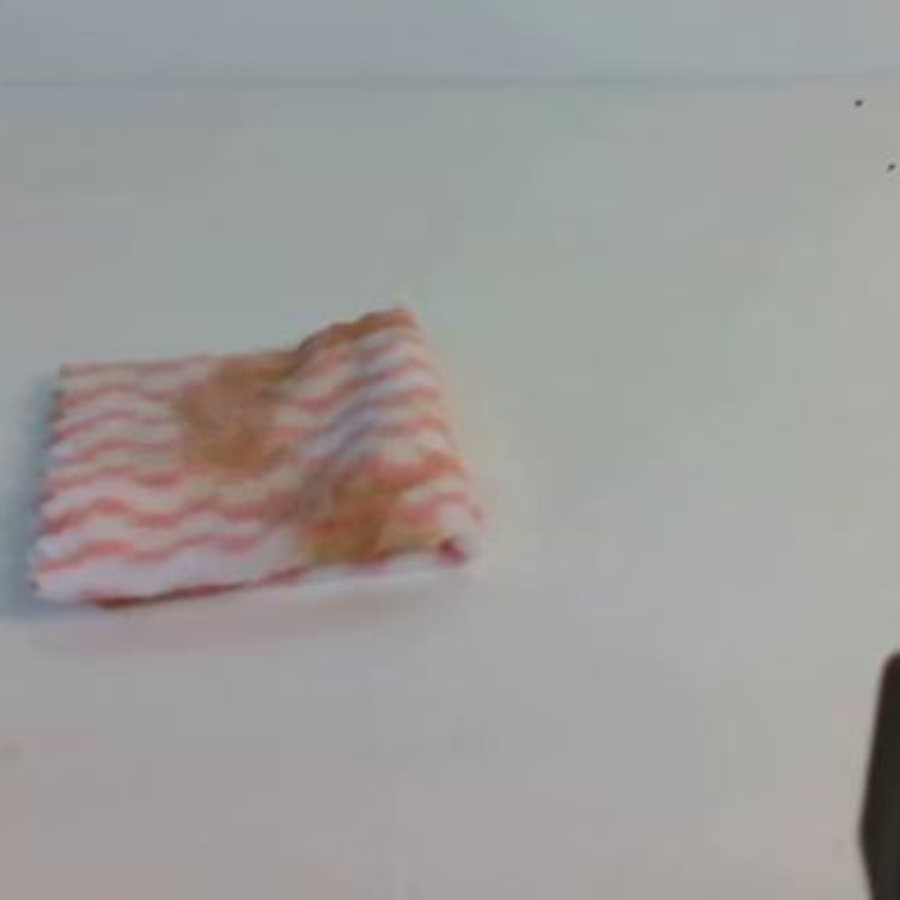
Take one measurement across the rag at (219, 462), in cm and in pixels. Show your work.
Real size ≈ 10.6 cm
Endpoints: (39, 486), (453, 432)
Size in pixels = √((453 − 39)² + (486 − 432)²) = 418 px
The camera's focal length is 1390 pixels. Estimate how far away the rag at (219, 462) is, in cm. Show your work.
Depth = focal length × real size / size in pixels = 1390 × 10.6 / 418 = 35.2 cm
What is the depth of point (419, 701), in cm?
31.4
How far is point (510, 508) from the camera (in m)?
0.367
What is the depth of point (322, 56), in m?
0.583
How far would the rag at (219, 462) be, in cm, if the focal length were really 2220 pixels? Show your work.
Depth = focal length × real size / size in pixels = 2220 × 10.6 / 418 = 56.3 cm
